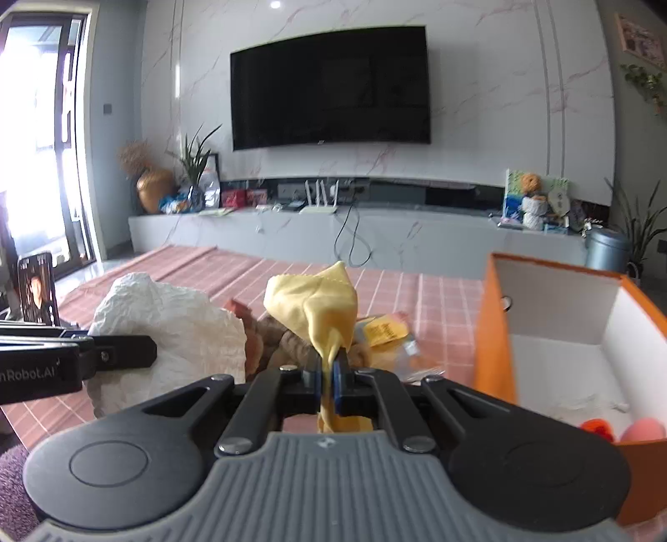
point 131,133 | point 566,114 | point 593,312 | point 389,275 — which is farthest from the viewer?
point 131,133

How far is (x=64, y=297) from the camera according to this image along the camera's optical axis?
1.713 ft

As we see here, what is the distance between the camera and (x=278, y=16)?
1416 millimetres

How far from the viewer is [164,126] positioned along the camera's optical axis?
6.492 feet

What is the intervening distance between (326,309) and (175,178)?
2429 mm

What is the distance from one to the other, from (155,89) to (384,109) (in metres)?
1.859

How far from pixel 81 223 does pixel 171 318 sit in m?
2.757

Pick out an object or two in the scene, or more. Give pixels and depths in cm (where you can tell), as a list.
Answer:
- open orange box [496, 346]
- yellow-labelled packet [386, 332]: 34.9 cm
- stand [38, 292]
- brown plush toy [292, 342]
- yellow cloth [321, 307]: 14.6 cm
- grey bin [607, 250]

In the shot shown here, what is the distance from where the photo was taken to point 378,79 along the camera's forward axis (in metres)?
1.354

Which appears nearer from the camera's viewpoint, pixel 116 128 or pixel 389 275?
pixel 389 275

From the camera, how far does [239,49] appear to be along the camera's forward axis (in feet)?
5.183

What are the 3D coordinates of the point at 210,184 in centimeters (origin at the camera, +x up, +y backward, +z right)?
(65.9, -198.7, -82.4)

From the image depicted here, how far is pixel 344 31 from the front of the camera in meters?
1.285

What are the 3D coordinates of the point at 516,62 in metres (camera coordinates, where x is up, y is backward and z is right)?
(1.161, -1.134, 1.001)

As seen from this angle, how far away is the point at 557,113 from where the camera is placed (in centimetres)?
116.4

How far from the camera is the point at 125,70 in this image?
70.55 inches

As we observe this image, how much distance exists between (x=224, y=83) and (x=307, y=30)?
660 millimetres

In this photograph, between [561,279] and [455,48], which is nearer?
[561,279]
